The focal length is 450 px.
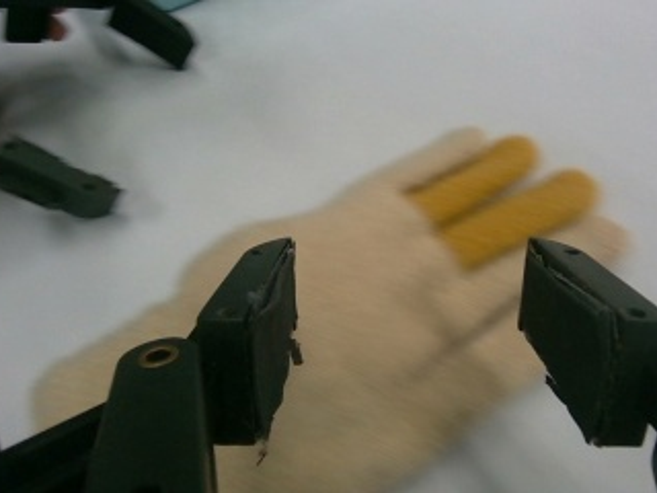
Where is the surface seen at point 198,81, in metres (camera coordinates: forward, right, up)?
(0.235, -0.066, 0.085)

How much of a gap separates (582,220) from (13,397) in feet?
0.688

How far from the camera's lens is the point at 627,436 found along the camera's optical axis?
0.221 feet

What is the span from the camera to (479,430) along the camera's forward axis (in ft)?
0.422

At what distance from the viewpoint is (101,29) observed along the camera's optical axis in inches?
10.58

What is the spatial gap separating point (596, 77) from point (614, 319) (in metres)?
0.182

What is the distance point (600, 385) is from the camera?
6.7cm

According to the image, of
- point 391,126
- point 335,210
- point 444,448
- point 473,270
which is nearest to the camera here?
point 444,448

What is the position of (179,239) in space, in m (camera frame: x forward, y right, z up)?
(0.185, -0.059, 0.003)

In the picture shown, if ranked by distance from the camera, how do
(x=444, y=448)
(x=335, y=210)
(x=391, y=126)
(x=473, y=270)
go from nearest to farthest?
(x=444, y=448), (x=473, y=270), (x=335, y=210), (x=391, y=126)

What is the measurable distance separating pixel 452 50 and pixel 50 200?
19.2 cm

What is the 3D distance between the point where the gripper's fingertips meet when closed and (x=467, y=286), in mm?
52

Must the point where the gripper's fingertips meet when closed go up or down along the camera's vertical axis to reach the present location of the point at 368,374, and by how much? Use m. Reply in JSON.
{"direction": "down", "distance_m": 0.035}

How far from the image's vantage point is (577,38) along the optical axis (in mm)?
216

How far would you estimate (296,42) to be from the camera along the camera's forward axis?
0.242 m

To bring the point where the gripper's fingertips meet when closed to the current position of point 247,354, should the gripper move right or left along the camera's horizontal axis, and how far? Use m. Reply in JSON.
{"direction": "left", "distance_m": 0.032}

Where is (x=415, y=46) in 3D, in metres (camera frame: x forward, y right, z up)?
(0.228, 0.046, 0.104)

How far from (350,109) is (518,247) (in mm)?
102

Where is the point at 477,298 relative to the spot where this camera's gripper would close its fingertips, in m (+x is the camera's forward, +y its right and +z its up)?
(0.039, 0.032, -0.012)

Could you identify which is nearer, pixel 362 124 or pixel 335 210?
pixel 335 210

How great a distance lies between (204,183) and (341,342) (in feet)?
0.313

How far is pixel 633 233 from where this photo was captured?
6.12 inches

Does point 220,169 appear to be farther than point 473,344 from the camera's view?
Yes

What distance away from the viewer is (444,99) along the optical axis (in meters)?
0.205

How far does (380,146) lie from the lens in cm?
19.5

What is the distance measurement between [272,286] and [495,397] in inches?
3.45

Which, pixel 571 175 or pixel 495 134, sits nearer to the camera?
pixel 571 175
